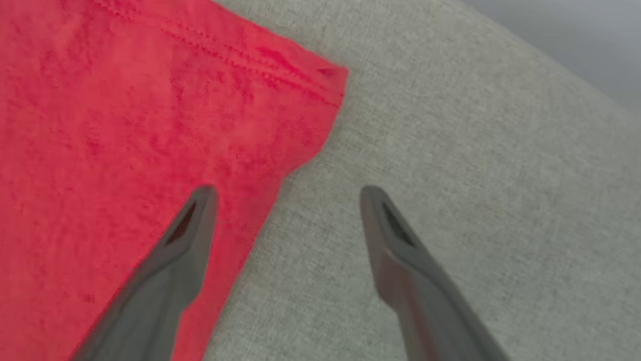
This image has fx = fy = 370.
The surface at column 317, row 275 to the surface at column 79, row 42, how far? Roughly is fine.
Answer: 14cm
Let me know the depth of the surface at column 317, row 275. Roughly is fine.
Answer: 15cm
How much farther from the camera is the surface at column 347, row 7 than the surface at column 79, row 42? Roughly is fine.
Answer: 3cm
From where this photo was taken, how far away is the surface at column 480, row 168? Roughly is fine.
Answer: 17cm
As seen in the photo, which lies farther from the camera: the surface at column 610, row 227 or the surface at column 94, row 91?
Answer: the surface at column 610, row 227
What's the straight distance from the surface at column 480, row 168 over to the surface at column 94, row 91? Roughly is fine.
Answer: 17cm
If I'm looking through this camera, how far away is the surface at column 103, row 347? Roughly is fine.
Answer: 6cm
